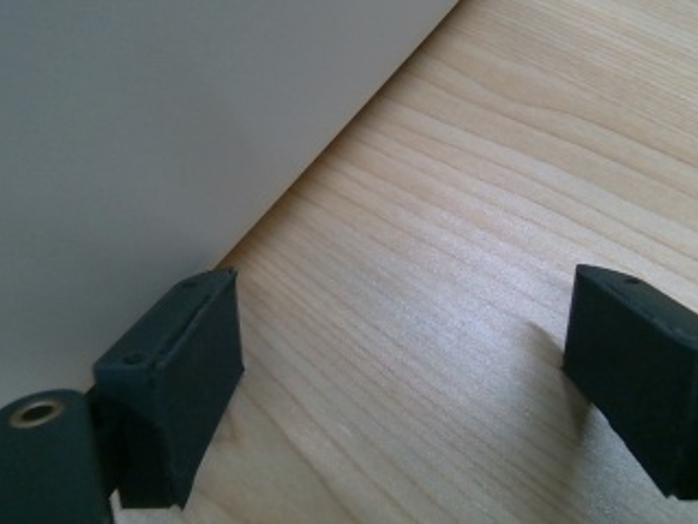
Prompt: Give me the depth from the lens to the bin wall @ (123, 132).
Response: 10.5 centimetres.

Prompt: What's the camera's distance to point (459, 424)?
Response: 13.2 centimetres.

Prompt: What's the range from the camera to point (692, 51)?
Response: 18.1 centimetres.

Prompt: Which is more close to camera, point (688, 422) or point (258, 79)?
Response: Point (688, 422).

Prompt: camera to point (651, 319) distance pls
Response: 7.6 centimetres.

